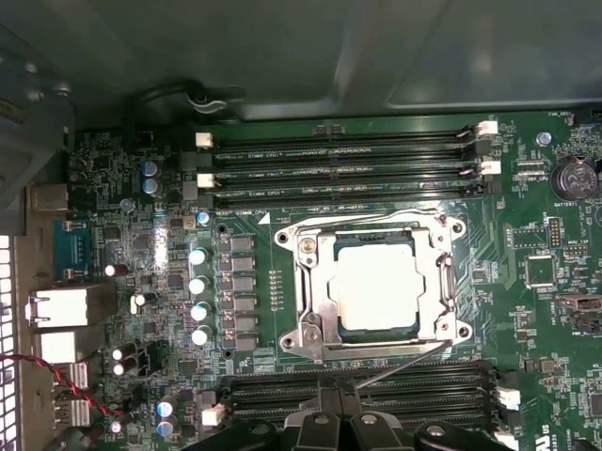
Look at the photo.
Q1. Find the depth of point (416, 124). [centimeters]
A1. approximately 20.0cm

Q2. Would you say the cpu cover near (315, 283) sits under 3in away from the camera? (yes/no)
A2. no

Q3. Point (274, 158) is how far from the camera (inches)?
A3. approximately 7.8in

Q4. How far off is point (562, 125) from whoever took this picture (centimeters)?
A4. approximately 20.4cm

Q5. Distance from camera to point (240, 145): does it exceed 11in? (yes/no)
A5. no

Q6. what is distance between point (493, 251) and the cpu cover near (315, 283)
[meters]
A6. approximately 0.099m

